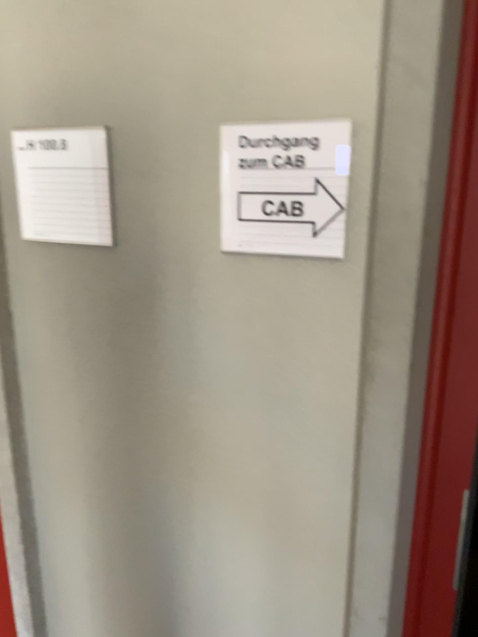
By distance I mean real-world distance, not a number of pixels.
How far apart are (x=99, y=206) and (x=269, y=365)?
43 cm

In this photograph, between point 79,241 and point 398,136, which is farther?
point 79,241

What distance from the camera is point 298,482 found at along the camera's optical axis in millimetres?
971

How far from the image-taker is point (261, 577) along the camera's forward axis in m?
1.05

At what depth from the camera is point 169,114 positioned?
0.89 metres

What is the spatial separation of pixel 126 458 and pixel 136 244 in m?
0.46

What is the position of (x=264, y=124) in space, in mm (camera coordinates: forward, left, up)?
(837, -41, 298)

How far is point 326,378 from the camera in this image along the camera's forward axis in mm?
903

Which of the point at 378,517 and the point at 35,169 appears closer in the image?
the point at 378,517

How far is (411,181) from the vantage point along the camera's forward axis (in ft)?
2.46

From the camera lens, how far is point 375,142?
0.77m

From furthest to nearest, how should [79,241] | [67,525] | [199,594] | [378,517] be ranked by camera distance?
1. [67,525]
2. [199,594]
3. [79,241]
4. [378,517]

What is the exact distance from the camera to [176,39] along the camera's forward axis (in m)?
0.86

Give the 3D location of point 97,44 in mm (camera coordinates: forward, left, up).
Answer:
(914, 245, 465)

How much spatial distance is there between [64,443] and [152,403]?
0.86 ft

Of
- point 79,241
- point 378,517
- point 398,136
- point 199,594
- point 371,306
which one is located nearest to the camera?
point 398,136

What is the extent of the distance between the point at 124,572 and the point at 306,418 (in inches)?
23.9

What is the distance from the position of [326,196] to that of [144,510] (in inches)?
29.7

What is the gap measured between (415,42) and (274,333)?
1.60 feet

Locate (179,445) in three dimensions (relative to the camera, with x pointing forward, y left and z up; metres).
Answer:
(1.05, 0.12, -0.27)

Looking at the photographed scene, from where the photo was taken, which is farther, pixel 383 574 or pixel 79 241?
pixel 79 241

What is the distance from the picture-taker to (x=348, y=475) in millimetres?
929

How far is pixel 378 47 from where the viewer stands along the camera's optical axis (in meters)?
0.75
